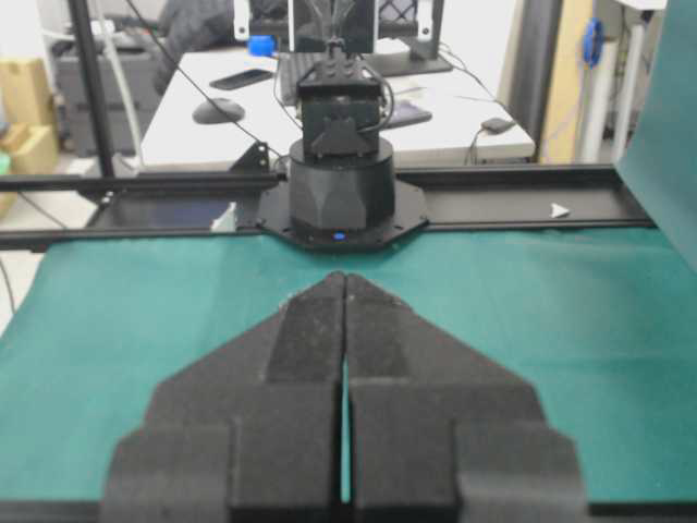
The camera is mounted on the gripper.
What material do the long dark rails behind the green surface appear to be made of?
Metal

Which is at less depth: the black metal frame rail located at (523, 208) or the white office desk located at (208, 135)?
the black metal frame rail

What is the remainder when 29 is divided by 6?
The remainder is 5, because 6 times 4 is 24.

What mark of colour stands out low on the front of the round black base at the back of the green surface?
There is a small blue spot on it.

How far off is the spot at (33, 140) from whoever took this picture, in cm? No need to be exact.
328 centimetres

In this photo, does the spot at (502, 166) lie less than 150 centimetres from the point the shot was taken from?
yes

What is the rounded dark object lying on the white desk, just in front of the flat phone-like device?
A computer mouse

Find which of the spot at (333, 69) and the spot at (51, 161) lies farther from the camera.
the spot at (51, 161)

